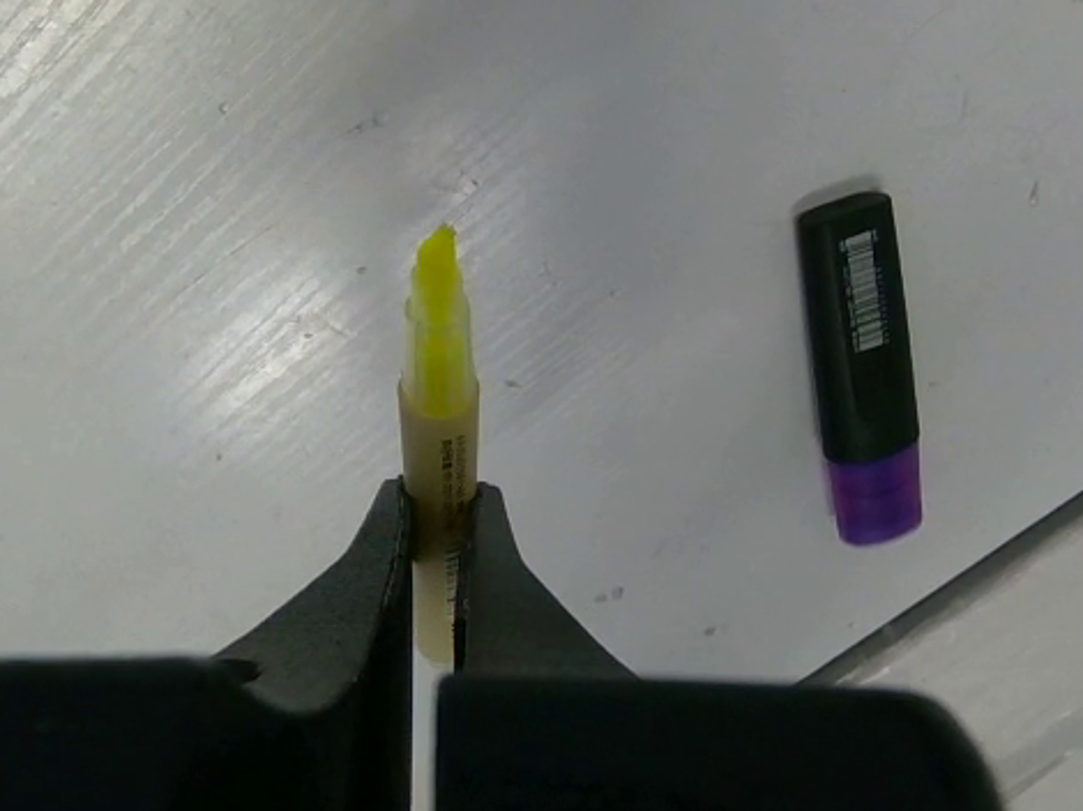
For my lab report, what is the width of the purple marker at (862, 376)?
About 1.0 in
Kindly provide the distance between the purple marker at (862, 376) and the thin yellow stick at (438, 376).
About 6.5 in
